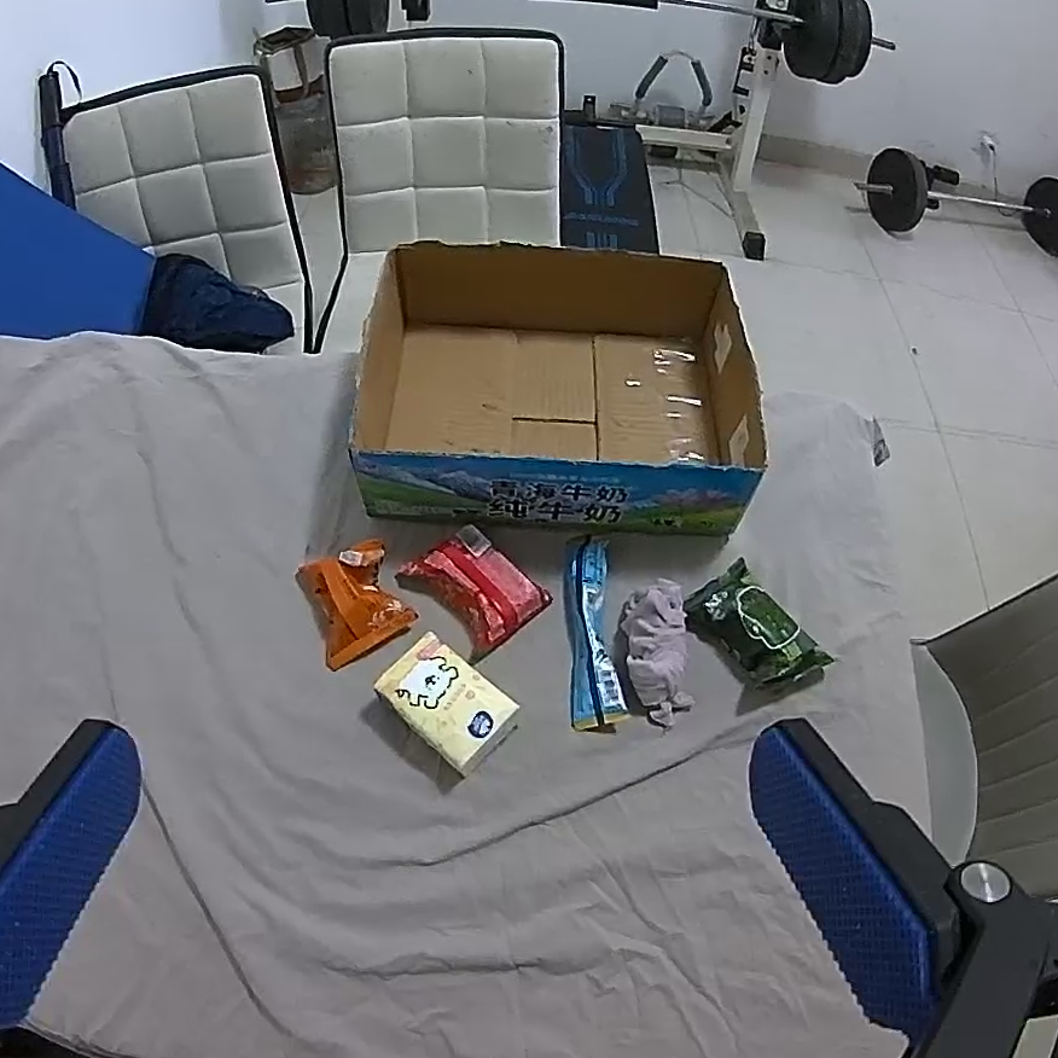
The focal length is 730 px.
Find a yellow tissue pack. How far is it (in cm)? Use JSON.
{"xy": [447, 703], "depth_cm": 51.9}
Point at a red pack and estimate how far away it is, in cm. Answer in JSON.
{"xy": [475, 592], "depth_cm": 57.2}
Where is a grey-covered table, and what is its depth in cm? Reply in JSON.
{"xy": [100, 532], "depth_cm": 62.9}
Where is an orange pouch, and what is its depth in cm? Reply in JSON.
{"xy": [354, 616], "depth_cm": 57.0}
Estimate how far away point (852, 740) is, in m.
0.478
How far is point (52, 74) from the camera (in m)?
0.993
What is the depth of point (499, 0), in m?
1.799
